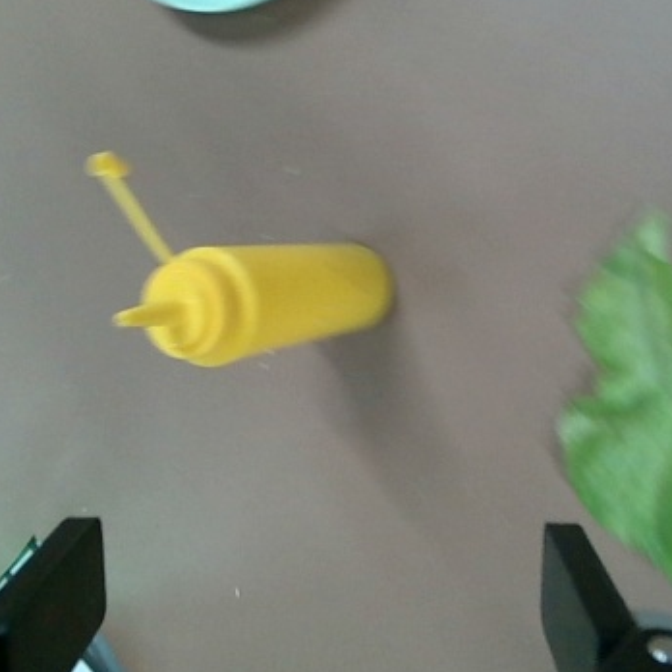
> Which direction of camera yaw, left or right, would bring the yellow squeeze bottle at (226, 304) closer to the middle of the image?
left
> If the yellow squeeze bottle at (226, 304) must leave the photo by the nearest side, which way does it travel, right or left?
left
